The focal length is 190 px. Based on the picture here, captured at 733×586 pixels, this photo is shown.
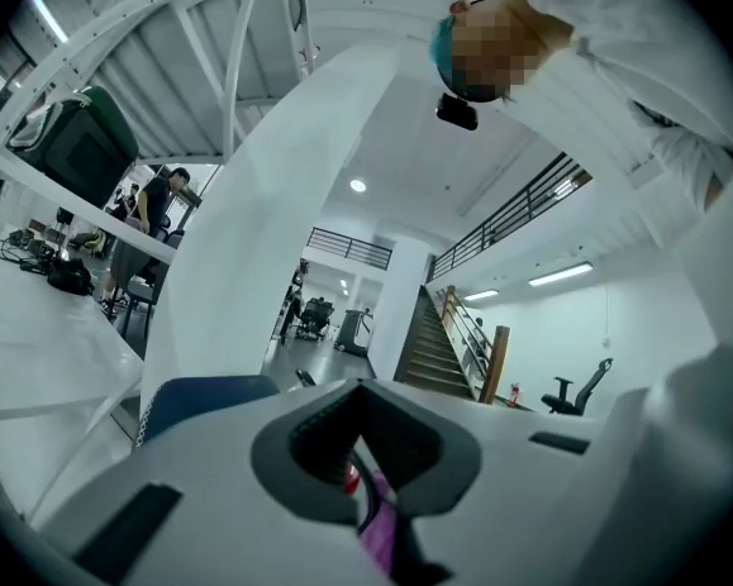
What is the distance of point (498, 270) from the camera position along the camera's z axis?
3.09m

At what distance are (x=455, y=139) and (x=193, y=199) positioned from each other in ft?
22.10

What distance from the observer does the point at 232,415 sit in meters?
0.06

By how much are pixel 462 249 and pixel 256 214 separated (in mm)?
4955

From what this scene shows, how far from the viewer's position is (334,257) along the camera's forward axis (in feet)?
19.25

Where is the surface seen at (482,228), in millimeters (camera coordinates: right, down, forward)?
(2490, -1360, 3610)

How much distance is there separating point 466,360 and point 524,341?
1218mm

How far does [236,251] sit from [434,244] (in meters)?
6.37

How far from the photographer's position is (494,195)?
424.7 cm

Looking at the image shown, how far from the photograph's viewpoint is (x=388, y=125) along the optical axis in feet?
11.51

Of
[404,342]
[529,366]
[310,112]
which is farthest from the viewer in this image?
[529,366]

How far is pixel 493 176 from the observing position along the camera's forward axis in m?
3.80

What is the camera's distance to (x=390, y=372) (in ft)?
7.41

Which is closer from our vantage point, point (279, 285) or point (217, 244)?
point (217, 244)

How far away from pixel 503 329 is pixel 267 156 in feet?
9.53

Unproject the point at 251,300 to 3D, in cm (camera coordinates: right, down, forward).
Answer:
(-28.3, 2.0, 42.8)

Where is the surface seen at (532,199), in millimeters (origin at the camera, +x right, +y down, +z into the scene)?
(2594, -1432, 2256)

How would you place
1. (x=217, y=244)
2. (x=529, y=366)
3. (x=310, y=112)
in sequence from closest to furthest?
(x=217, y=244), (x=310, y=112), (x=529, y=366)

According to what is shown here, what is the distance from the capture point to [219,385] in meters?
0.28

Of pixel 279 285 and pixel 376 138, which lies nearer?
pixel 279 285

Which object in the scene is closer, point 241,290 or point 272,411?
point 272,411

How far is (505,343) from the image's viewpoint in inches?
86.16

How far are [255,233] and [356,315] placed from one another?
13.518ft
